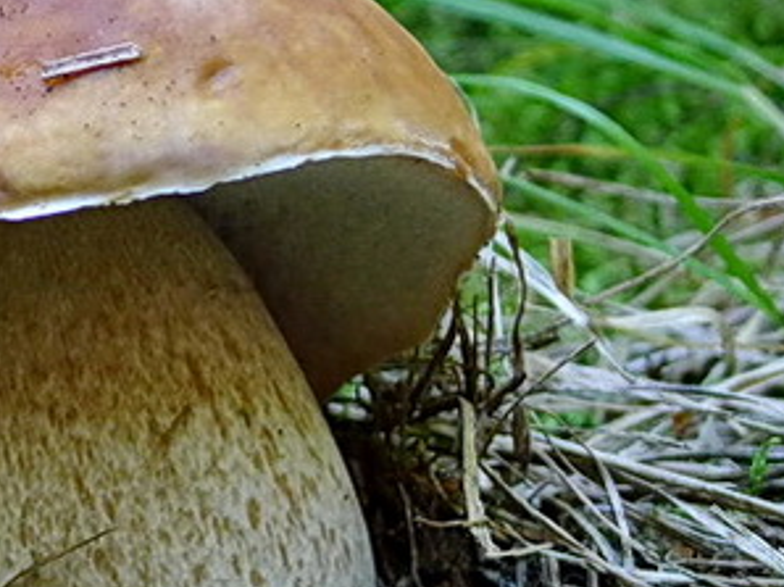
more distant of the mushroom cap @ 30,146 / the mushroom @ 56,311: mushroom
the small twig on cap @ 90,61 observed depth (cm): 27.6
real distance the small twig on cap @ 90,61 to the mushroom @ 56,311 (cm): 5.3
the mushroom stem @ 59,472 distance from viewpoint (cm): 31.7
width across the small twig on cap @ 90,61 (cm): 0.2
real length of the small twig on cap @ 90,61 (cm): 1.2
